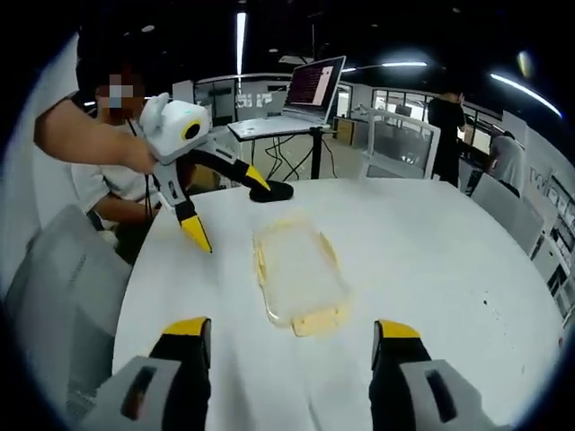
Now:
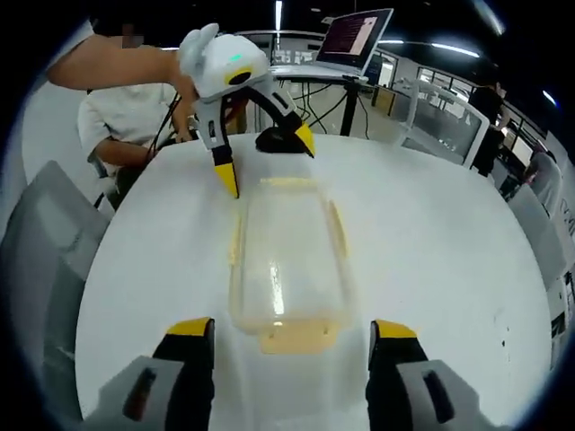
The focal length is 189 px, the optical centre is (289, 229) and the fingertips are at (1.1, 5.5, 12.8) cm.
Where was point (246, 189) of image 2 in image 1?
[248, 234]
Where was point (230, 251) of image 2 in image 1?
[258, 275]
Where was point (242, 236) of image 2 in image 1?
[263, 264]
